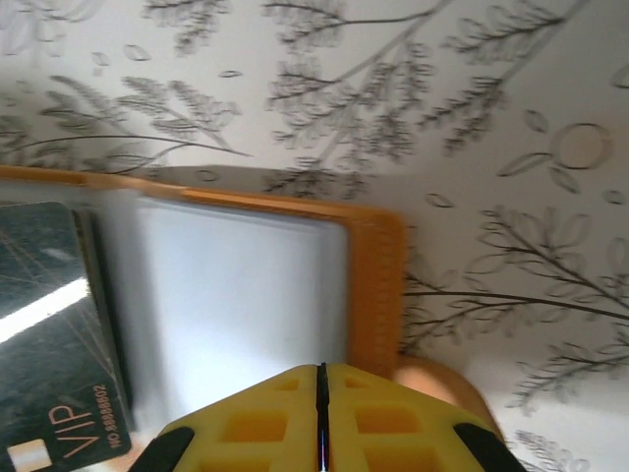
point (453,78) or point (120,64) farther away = Point (120,64).
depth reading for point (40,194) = 0.113 m.
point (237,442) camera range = 0.064 m.
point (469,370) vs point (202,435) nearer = Point (202,435).
